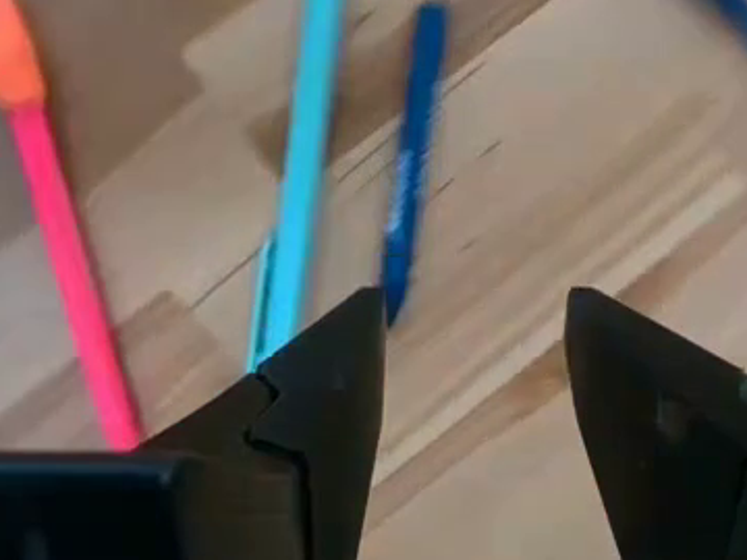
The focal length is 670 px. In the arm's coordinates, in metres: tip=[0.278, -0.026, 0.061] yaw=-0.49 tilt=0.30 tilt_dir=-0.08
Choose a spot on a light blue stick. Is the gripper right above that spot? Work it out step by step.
Light blue stick: at (301, 137)
Spot straight below the gripper: (388, 216)
Error right in the picture: about -0.022 m
Error up in the picture: about 0.021 m
Picture right, in the arm's axes = (cos(yaw), sin(yaw)) = (cos(-0.49), sin(-0.49)) = (0.882, -0.471)
Picture up, in the arm's axes = (-sin(yaw), cos(yaw)) = (0.471, 0.882)
Move = error right * picture right + error up * picture up = -0.022 * (0.882, -0.471) + 0.021 * (0.471, 0.882) = (-0.010, 0.029) m
Goal = tip + move = (0.278, -0.026) + (-0.010, 0.029) = (0.268, 0.003) m
Length of the move = sqrt((-0.010)^2 + 0.029^2) = 0.031 m
Lined up (within 0.02 m)? 0.031 >= 0.02, so no
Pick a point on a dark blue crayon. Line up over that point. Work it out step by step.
Dark blue crayon: at (411, 156)
Spot straight below the gripper: (388, 216)
Error right in the picture: about 0.006 m
Error up in the picture: about 0.016 m
Picture right, in the arm's axes = (cos(yaw), sin(yaw)) = (cos(-0.49), sin(-0.49)) = (0.882, -0.471)
Picture up, in the arm's axes = (-sin(yaw), cos(yaw)) = (0.471, 0.882)
Move = error right * picture right + error up * picture up = 0.006 * (0.882, -0.471) + 0.016 * (0.471, 0.882) = (0.013, 0.011) m
Goal = tip + move = (0.278, -0.026) + (0.013, 0.011) = (0.291, -0.015) m
Length of the move = sqrt(0.013^2 + 0.011^2) = 0.017 m
Lined up already (within 0.02 m)? 0.017 < 0.02, so yes
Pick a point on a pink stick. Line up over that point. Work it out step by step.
Pink stick: at (63, 220)
Spot straight below the gripper: (388, 216)
Error right in the picture: about -0.078 m
Error up in the picture: about 0.005 m
Picture right, in the arm's axes = (cos(yaw), sin(yaw)) = (cos(-0.49), sin(-0.49)) = (0.882, -0.471)
Picture up, in the arm's axes = (-sin(yaw), cos(yaw)) = (0.471, 0.882)
Move = error right * picture right + error up * picture up = -0.078 * (0.882, -0.471) + 0.005 * (0.471, 0.882) = (-0.066, 0.041) m
Goal = tip + move = (0.278, -0.026) + (-0.066, 0.041) = (0.212, 0.015) m
Length of the move = sqrt((-0.066)^2 + 0.041^2) = 0.078 m
Lined up already (within 0.02 m)? 0.078 >= 0.02, so no
